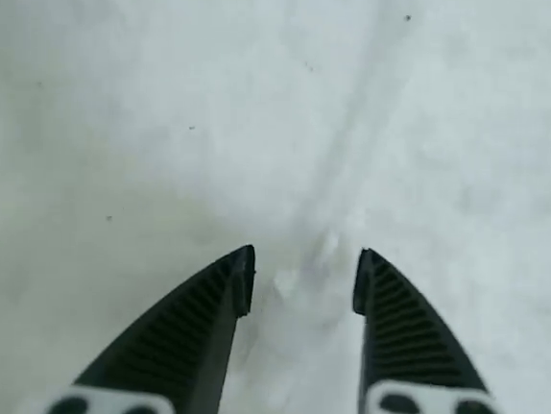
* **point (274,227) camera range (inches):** 5
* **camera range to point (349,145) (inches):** 5
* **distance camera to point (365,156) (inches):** 5
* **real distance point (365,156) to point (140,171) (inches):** 3
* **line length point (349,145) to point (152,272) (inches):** 3
